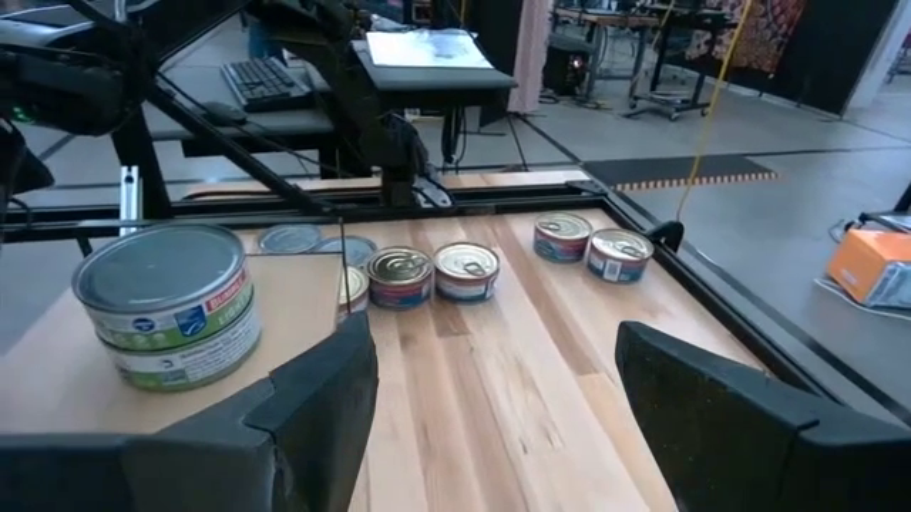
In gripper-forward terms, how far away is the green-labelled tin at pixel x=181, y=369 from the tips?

That'd be 125 millimeters.

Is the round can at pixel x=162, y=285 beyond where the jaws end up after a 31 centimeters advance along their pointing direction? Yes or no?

no

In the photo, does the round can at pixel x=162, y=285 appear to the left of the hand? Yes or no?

yes

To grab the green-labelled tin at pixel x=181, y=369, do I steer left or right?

Pretty sure it's left.

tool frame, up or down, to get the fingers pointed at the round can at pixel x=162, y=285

Go down.

